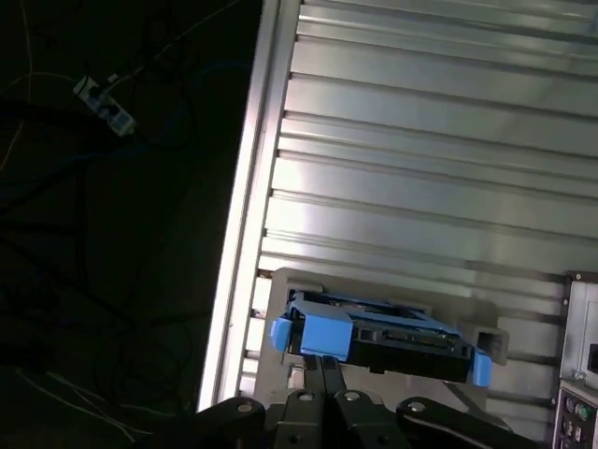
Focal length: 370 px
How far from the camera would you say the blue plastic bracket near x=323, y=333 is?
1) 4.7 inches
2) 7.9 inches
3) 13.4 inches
2
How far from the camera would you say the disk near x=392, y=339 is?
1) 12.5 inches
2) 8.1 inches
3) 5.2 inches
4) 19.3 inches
2
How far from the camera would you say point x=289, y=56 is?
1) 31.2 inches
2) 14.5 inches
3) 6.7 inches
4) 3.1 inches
2
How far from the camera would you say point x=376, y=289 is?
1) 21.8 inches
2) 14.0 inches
2
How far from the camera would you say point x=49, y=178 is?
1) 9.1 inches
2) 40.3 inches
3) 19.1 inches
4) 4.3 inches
2
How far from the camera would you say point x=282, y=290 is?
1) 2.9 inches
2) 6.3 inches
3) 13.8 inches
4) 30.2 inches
3
